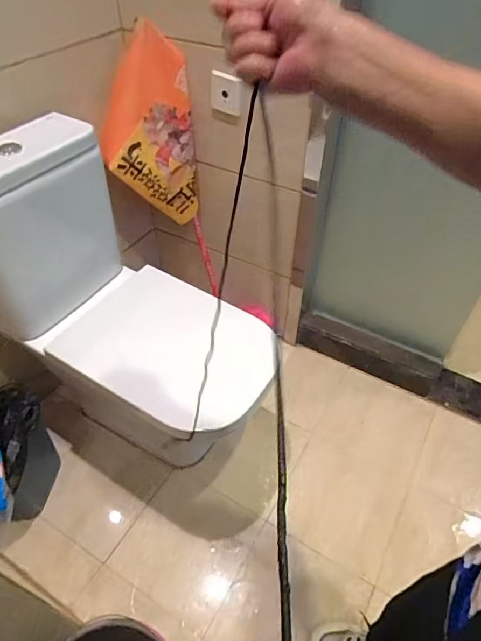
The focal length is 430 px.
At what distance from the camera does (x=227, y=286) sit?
149.2 cm

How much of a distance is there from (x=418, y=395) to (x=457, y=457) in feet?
0.730

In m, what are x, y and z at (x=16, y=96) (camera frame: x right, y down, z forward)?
(-0.575, -0.575, 1.124)

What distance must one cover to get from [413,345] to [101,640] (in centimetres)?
116.0

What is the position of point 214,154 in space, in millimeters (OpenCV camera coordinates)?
(-75, -480, 1261)

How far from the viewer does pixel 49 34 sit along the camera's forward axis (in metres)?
1.588

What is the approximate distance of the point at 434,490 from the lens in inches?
46.43

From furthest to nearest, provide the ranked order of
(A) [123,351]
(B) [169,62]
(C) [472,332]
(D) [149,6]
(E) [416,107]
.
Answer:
(C) [472,332]
(D) [149,6]
(B) [169,62]
(A) [123,351]
(E) [416,107]

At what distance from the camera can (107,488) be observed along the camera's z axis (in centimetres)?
118.7

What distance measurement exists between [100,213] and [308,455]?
87.8 centimetres

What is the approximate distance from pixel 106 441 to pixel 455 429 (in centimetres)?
106.1

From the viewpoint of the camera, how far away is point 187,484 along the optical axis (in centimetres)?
118.3

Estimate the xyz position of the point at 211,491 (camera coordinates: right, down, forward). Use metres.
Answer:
(-0.080, 0.473, 1.171)

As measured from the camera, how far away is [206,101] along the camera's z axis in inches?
45.83

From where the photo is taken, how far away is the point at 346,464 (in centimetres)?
123.3

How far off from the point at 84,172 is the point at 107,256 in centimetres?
25.0

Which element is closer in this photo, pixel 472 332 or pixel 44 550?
pixel 44 550

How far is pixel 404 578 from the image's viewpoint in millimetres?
1028

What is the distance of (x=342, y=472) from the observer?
1.217 metres

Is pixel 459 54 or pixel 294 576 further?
pixel 294 576

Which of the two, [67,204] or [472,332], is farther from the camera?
[472,332]

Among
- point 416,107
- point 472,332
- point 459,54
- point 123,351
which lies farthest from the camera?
point 472,332

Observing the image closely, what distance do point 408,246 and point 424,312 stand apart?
258 mm
